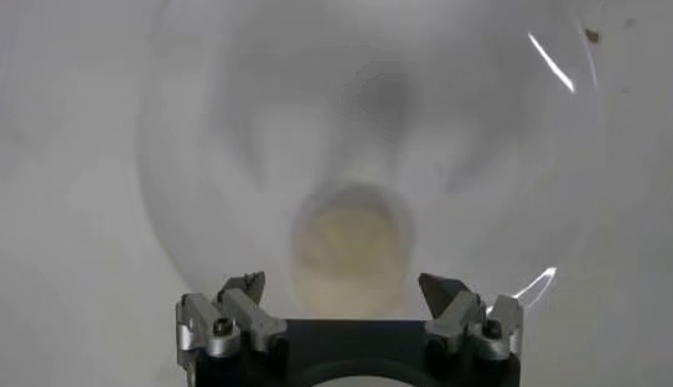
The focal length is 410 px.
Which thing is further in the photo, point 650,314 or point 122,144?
point 650,314

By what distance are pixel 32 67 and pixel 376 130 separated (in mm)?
245

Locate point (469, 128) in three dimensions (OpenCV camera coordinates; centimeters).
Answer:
(9.7, -4.7, 29.8)

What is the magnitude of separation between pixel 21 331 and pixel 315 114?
0.27m

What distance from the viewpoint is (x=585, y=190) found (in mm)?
307

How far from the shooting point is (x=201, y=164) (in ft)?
0.92

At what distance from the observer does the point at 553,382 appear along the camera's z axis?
327 mm

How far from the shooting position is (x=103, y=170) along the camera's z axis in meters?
0.28

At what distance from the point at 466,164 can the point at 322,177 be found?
0.11 meters

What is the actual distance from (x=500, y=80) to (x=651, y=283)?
0.664 ft

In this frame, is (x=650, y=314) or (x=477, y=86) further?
(x=650, y=314)

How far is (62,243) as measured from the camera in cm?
28.6

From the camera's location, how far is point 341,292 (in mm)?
304

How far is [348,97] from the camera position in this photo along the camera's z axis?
0.949 ft

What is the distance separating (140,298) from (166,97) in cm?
14.7

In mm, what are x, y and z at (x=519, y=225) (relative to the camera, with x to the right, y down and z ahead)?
(138, 24, 308)

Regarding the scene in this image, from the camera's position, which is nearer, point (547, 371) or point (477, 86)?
point (477, 86)

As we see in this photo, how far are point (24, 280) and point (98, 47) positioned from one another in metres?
0.18

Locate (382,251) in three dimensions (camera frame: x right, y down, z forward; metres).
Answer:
(0.034, 0.043, 0.303)

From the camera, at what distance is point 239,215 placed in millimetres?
291

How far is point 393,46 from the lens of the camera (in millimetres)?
286
